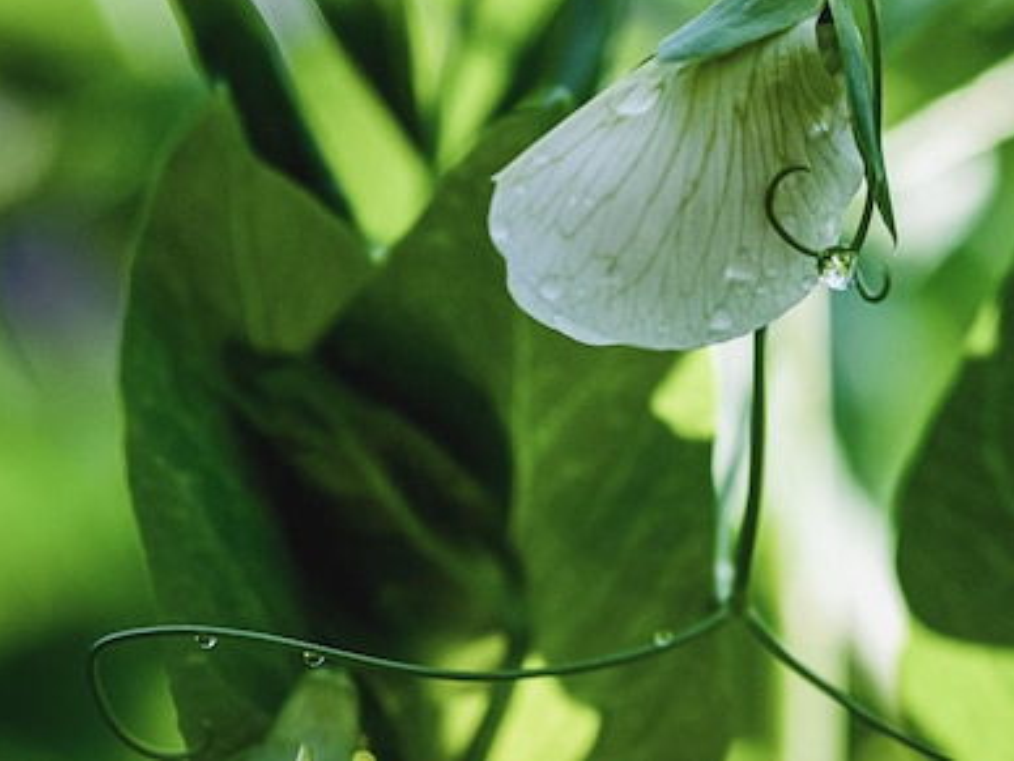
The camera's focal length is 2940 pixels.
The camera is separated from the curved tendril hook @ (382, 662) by 0.178 meters.
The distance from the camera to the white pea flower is 0.164 meters.
